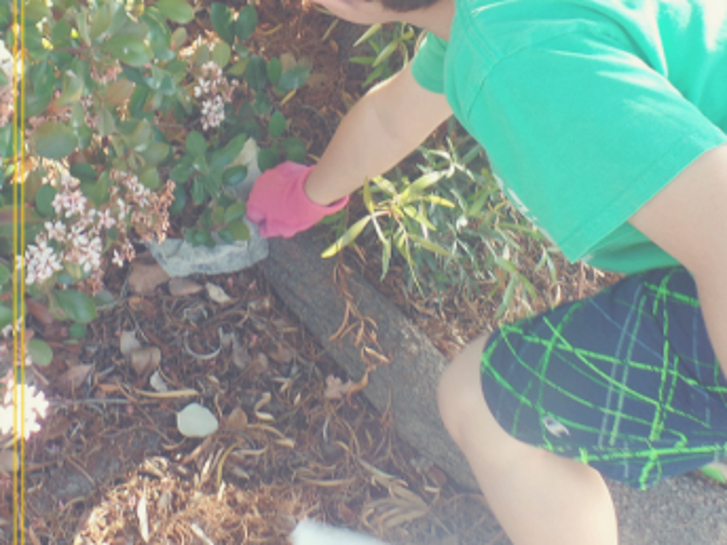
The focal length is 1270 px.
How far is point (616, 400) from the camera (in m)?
1.22
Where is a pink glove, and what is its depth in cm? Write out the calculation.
Position in the image: (286, 201)
Edge pixels: (248, 203), (347, 199)
Span in the image = √((347 - 248)² + (203 - 199)²) = 99 px
Actual span ≈ 11.7 cm
Depth = focal length · actual span / span in the image = 1270 · 11.7 / 99 = 150.1 cm
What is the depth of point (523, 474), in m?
1.26
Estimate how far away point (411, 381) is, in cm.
147.0
